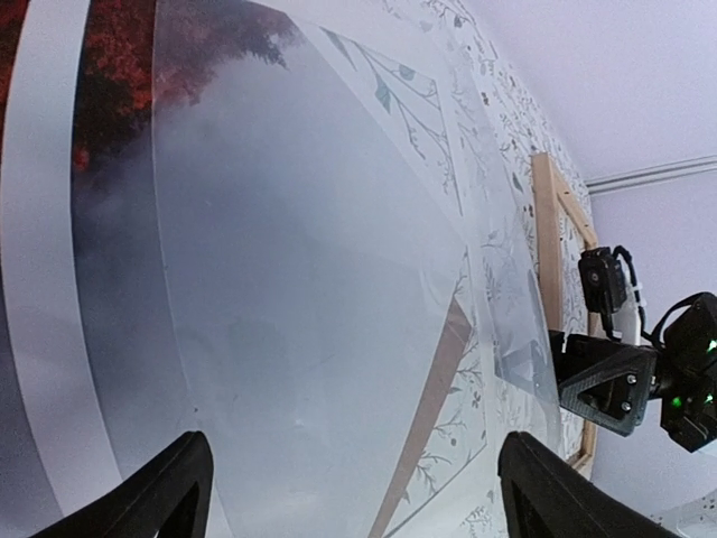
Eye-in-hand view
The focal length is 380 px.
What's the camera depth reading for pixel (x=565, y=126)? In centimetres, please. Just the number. 62.4
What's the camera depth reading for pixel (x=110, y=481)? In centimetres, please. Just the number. 9.7
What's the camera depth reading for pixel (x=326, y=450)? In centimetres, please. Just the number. 16.4
